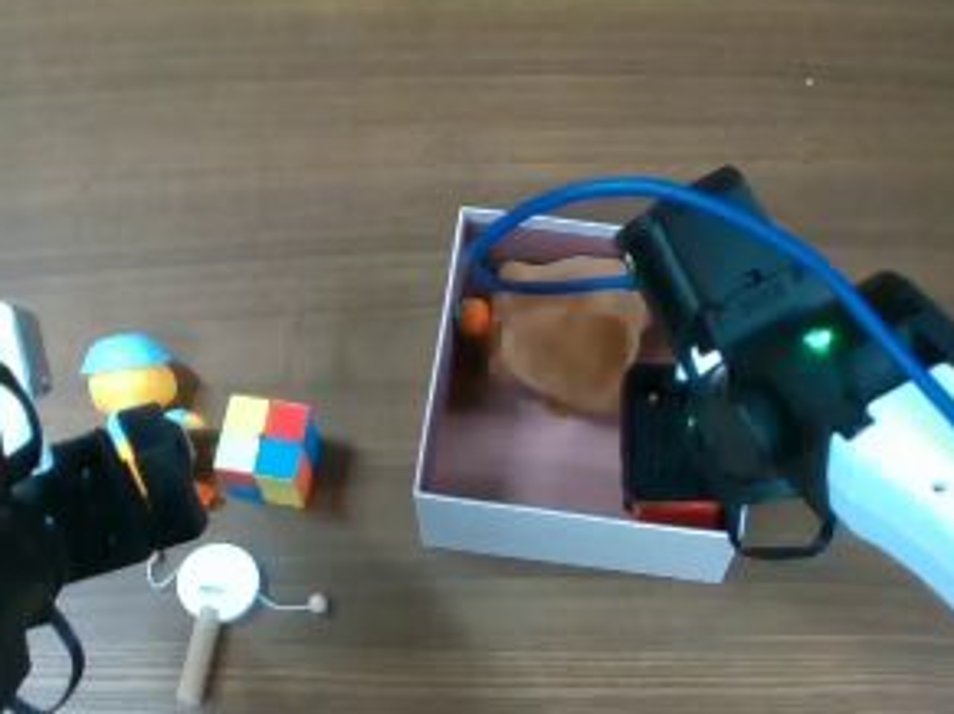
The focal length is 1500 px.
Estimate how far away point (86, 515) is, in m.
0.692
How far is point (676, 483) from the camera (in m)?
0.723
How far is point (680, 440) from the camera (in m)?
0.716
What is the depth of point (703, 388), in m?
0.680
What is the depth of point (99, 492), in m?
0.688
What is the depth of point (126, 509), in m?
0.690
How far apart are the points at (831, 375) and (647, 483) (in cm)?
19.2
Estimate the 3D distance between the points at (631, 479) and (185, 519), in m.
0.214
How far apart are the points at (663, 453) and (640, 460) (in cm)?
1.2
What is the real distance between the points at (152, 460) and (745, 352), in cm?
29.6
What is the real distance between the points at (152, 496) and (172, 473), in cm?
1.6
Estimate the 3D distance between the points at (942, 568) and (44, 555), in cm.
37.3
